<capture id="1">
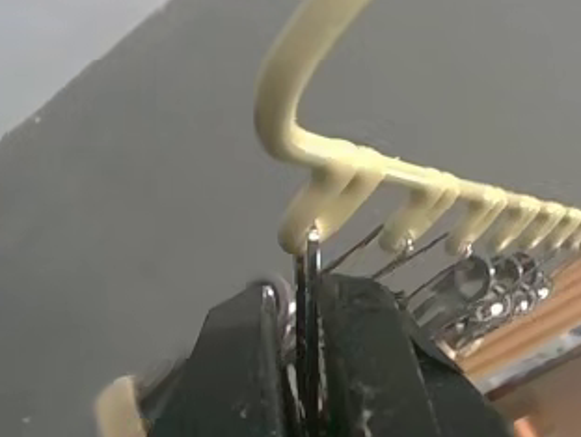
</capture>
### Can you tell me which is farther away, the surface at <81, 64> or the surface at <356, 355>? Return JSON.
{"answer": "surface at <81, 64>"}

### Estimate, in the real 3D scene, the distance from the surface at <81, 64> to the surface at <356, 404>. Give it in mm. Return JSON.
{"answer_mm": 1098}

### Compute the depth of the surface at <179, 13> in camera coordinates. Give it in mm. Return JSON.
{"answer_mm": 986}

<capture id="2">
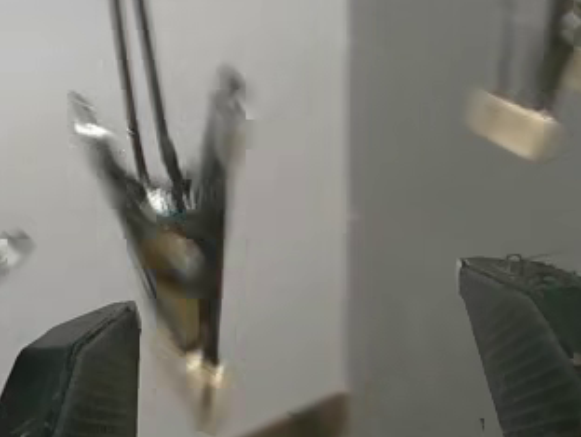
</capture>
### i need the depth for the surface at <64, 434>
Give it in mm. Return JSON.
{"answer_mm": 71}

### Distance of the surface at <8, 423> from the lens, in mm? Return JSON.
{"answer_mm": 72}

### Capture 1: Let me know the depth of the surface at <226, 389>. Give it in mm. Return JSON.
{"answer_mm": 73}

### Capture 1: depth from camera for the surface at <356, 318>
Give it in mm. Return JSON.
{"answer_mm": 82}

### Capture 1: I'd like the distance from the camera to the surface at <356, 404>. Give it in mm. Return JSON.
{"answer_mm": 69}

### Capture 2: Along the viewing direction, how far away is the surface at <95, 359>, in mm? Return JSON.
{"answer_mm": 87}

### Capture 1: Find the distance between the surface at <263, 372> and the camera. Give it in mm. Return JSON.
{"answer_mm": 74}

